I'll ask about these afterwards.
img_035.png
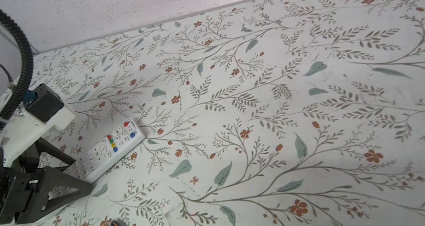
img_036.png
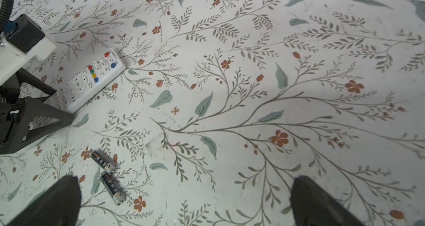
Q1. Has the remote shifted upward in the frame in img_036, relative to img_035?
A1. yes

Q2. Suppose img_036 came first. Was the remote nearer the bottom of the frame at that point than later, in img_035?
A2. no

